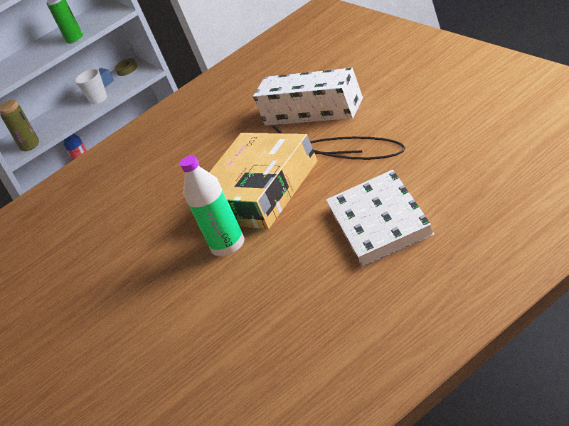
Before the grasp: does the bottle fit within a 0.3 feet grip aperture? -> yes
Quick one: depth of the box at <263, 175>? [feet] -> Somewhere near 6.9 feet.
